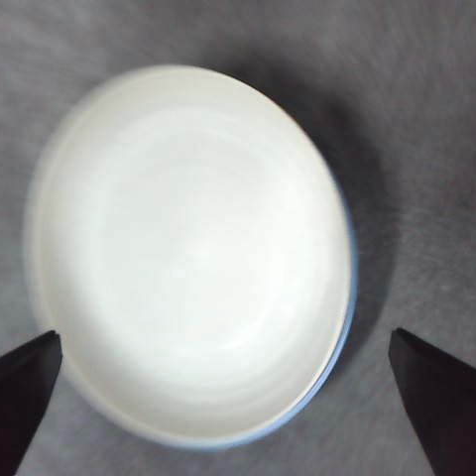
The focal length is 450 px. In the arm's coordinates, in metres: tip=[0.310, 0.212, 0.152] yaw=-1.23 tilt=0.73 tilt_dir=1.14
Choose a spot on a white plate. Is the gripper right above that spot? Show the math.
White plate: at (191, 260)
Going straight down, the gripper lands at: (339, 322)
Error right in the image ≈ -0.090 m
Error up in the image ≈ 0.031 m
Image right, in the arm's axes = (cos(yaw), sin(yaw)) = (cos(-1.23), sin(-1.23)) = (0.334, -0.942)
Image up, in the arm's axes = (-sin(yaw), cos(yaw)) = (0.942, 0.334)
Move = error right × image right + error up × image up = -0.090 × (0.334, -0.942) + 0.031 × (0.942, 0.334) = (-0.001, 0.095) m
Goal = tip + move = (0.310, 0.212) + (-0.001, 0.095) = (0.309, 0.307) m
Length of the move = √((-0.001)² + 0.095²) = 0.095 m
Lined up (within 0.02 m)? 0.095 ≥ 0.02, so no
